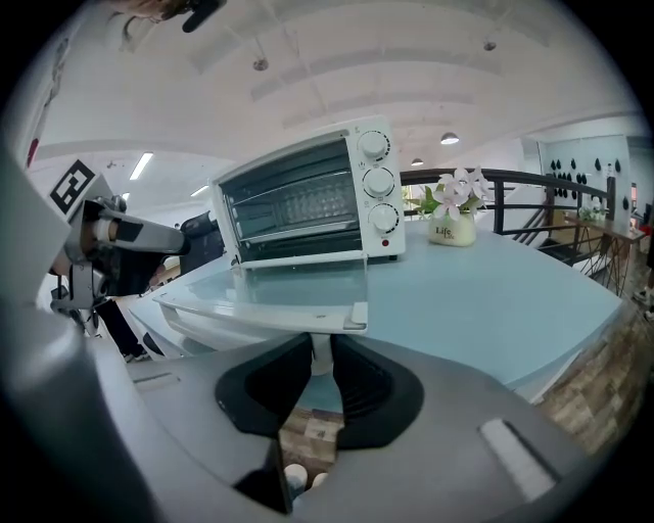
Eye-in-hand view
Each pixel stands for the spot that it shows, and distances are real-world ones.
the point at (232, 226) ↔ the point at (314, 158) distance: 260 mm
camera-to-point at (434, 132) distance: 3489 mm
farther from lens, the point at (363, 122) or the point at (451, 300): the point at (363, 122)
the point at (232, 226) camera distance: 357 mm
